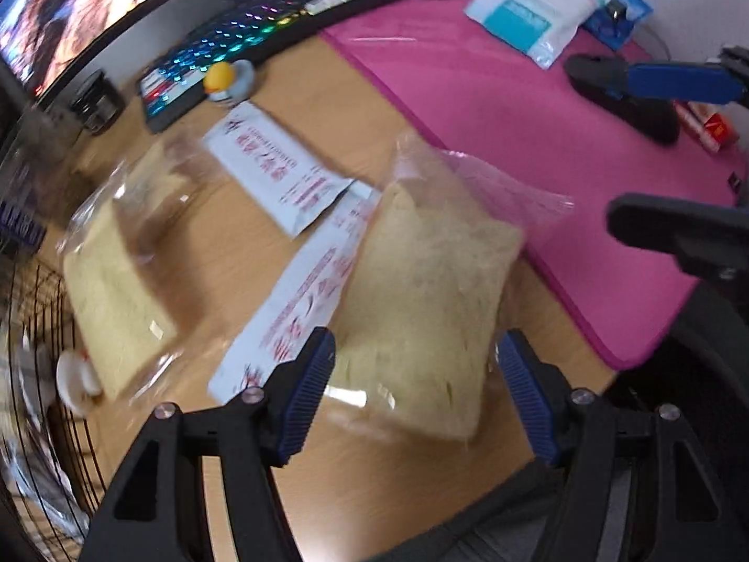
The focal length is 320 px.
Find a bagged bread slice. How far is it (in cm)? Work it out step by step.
Position in the image: (417, 315)
Edges: (347, 287), (493, 335)
Span in the image = √((493 - 347)² + (335 - 287)²) = 154 px
Actual span ≈ 6.7 cm
Depth = focal length × actual span / span in the image = 320 × 6.7 / 154 = 13.9 cm
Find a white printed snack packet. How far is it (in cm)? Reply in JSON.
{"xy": [272, 165], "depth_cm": 18.6}
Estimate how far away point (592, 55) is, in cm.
21.1
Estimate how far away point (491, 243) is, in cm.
15.1
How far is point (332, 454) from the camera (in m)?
0.131
